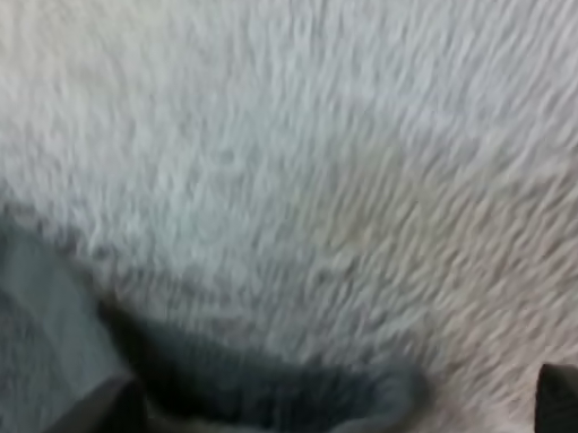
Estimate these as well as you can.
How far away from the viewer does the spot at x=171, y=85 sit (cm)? Around 14.7 cm
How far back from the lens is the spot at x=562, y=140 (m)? Around 0.120 m
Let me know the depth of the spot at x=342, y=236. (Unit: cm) Around 13.9 cm
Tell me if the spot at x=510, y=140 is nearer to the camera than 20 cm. Yes
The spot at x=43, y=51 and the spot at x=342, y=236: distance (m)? Around 0.080 m
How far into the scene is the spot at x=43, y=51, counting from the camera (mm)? Around 158 mm
